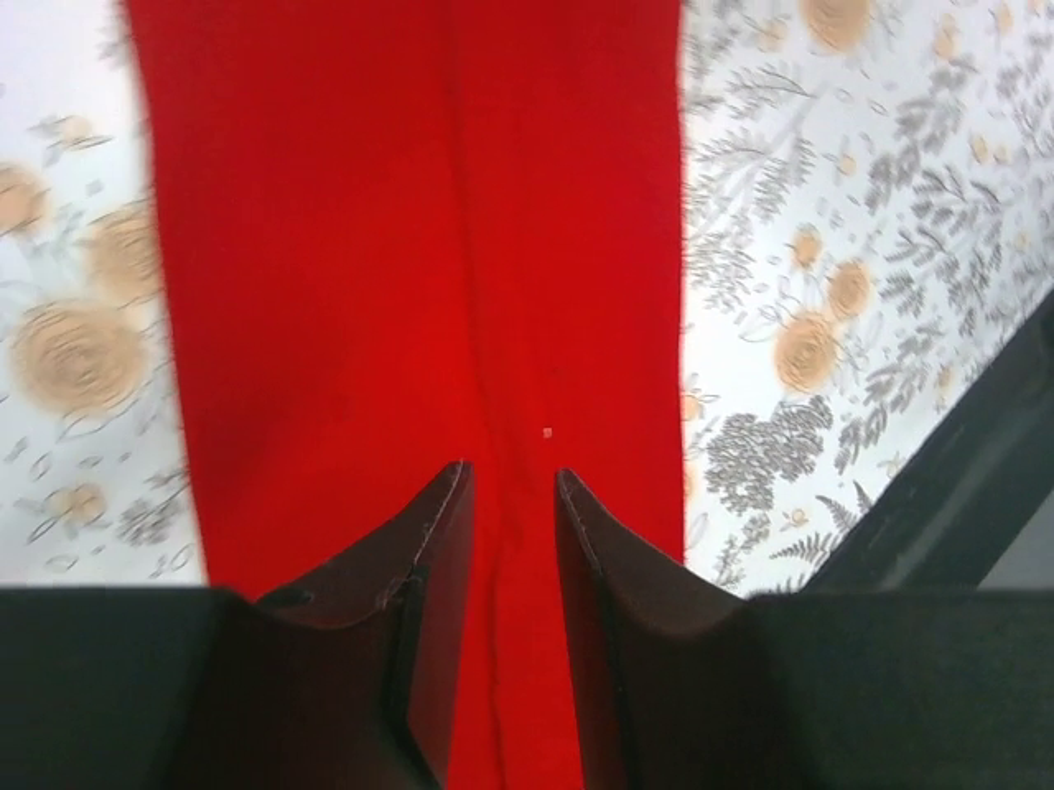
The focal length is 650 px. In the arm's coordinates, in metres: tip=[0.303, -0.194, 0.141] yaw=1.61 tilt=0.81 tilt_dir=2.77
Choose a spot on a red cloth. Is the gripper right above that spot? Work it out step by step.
Red cloth: pixel (419, 198)
Where the gripper would land: (397, 404)
Error right in the image ~ 0.009 m
Error up in the image ~ 0.080 m
Image right, in the arm's axes = (cos(yaw), sin(yaw)) = (cos(1.61), sin(1.61)) = (-0.039, 0.999)
Image up, in the arm's axes = (-sin(yaw), cos(yaw)) = (-0.999, -0.039)
Move = error right * image right + error up * image up = 0.009 * (-0.039, 0.999) + 0.080 * (-0.999, -0.039) = (-0.080, 0.006) m
Goal = tip + move = (0.303, -0.194) + (-0.080, 0.006) = (0.223, -0.188) m
Length of the move = sqrt((-0.080)**2 + 0.006**2) = 0.080 m
Lined up (within 0.02 m)? 0.080 >= 0.02, so no
